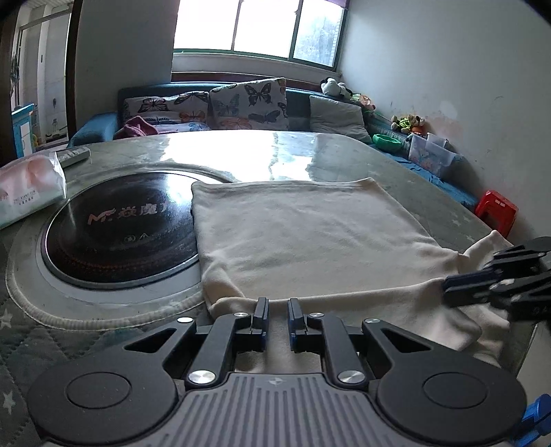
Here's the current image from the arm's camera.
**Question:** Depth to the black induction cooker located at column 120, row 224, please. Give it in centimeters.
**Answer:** 24.4

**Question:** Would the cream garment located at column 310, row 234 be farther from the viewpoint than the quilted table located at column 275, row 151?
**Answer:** no

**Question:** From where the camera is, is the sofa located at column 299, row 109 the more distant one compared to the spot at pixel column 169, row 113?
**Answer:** yes

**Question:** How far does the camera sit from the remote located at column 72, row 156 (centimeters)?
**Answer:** 34.2

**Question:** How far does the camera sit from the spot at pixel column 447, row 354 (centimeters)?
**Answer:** 6.0

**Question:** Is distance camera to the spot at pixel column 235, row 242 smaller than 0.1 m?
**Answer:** no

